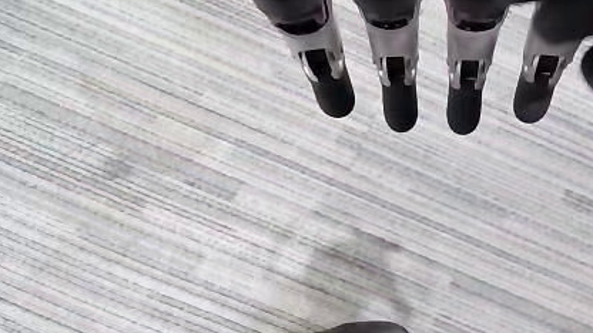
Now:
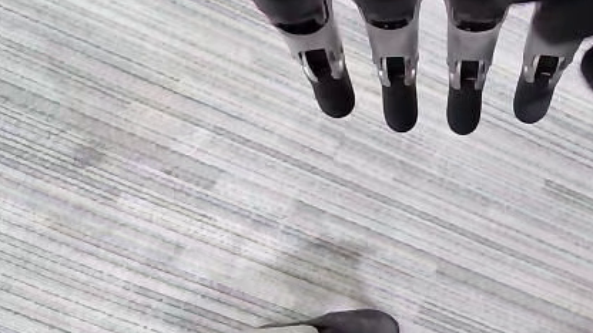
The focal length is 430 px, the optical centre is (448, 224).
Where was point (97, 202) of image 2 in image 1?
[124, 213]
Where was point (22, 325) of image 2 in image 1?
[53, 330]
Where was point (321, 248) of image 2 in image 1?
[336, 259]
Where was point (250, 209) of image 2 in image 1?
[268, 220]
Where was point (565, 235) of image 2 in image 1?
[585, 247]
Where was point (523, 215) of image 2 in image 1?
[542, 227]
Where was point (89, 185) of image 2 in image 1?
[117, 197]
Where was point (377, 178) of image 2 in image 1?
[392, 189]
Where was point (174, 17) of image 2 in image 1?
[199, 33]
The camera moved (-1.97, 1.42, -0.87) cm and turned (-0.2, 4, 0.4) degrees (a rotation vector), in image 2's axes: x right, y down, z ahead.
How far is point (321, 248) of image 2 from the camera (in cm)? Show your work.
Same point in image 1: (336, 259)
Lens distortion: small
With the camera's turn undone = (336, 259) rotated by (0.2, -4, -0.4) degrees = (304, 259)
Parallax in x = 304 − 321 = -17 px
Pixels from centre = 304 − 448 = -144 px
Depth = (focal length × move right − pixels from centre × move ahead) / parallax = (430 × (-1.97) − (-144) × (-0.87)) / (-17) = (-847.1 − 125.28) / (-17) = -972.38 / (-17) = 57.2 cm
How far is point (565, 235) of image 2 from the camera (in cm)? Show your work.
Same point in image 1: (585, 247)
Lens distortion: small
With the camera's turn undone = (585, 247) rotated by (0.2, -4, -0.4) degrees = (553, 244)
Parallax in x = 553 − 565 = -12 px
Pixels from centre = 553 − 448 = 105 px
Depth = (focal length × move right − pixels from centre × move ahead) / parallax = (430 × (-1.97) − 105 × (-0.87)) / (-12) = (-847.1 − (-91.35)) / (-12) = -755.75 / (-12) = 63.0 cm
